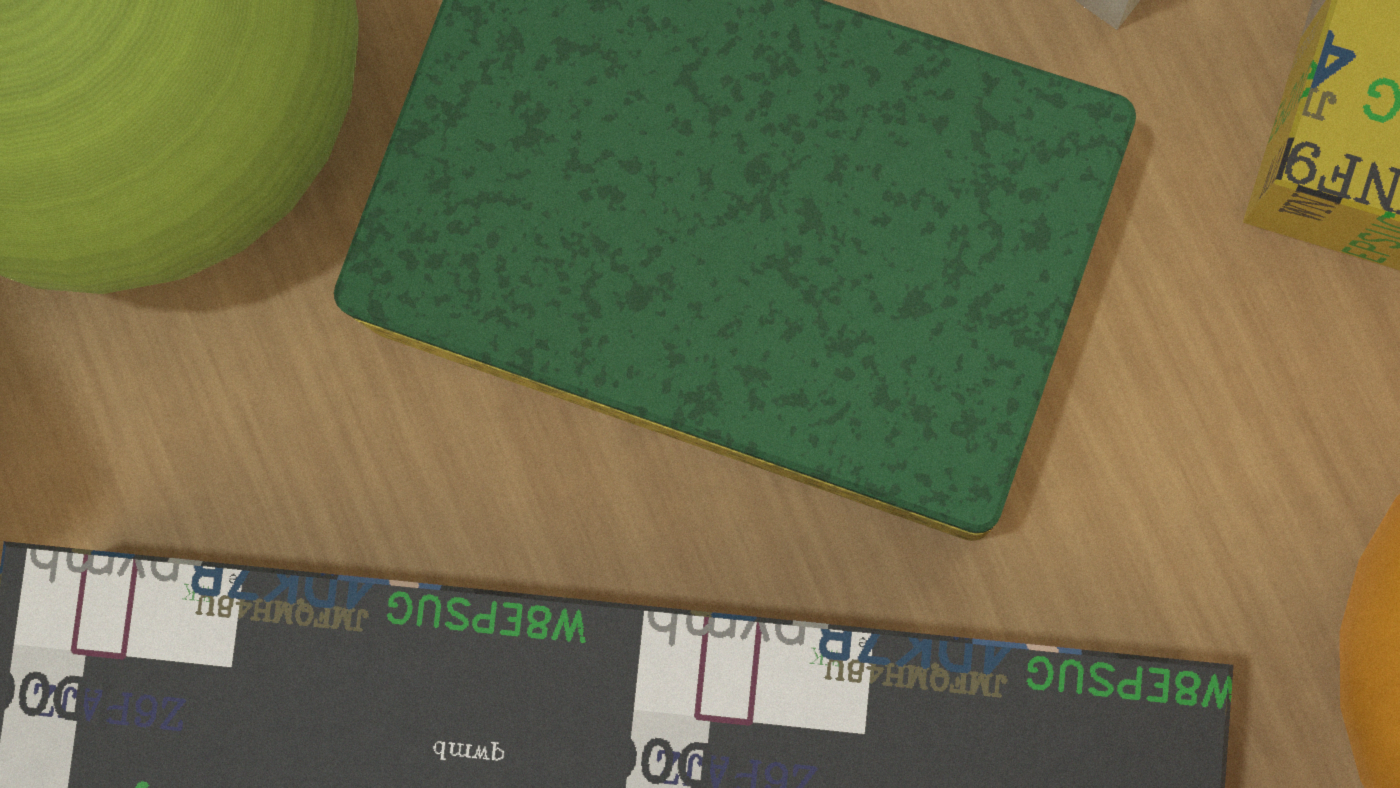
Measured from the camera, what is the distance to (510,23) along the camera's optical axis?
0.341 m

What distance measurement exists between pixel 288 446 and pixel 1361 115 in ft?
0.603

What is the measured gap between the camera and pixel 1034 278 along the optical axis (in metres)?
0.328

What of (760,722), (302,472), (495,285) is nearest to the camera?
(760,722)

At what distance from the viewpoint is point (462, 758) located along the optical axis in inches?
12.37

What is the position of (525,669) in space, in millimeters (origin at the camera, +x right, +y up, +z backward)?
(-26, -41, -315)

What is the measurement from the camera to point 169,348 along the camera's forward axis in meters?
0.366

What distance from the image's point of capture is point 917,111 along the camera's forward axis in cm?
33.3

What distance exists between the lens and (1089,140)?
330 mm

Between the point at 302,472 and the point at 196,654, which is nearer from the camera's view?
the point at 196,654

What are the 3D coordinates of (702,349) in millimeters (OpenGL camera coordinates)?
(0, 7, -331)

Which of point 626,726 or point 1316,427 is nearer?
point 626,726

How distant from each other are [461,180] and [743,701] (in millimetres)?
95

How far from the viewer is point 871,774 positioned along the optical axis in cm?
30.9

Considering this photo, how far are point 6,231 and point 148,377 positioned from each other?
0.059 metres

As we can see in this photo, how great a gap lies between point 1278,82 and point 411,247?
14.8cm

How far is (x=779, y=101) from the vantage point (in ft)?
1.100

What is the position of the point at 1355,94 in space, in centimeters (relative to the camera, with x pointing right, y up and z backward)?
(10.1, 4.6, -32.4)

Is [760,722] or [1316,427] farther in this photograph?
[1316,427]

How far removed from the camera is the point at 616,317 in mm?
333

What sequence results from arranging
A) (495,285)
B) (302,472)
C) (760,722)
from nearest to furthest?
(760,722), (495,285), (302,472)

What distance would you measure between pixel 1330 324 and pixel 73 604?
0.207m

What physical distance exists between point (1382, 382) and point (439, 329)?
0.155 m
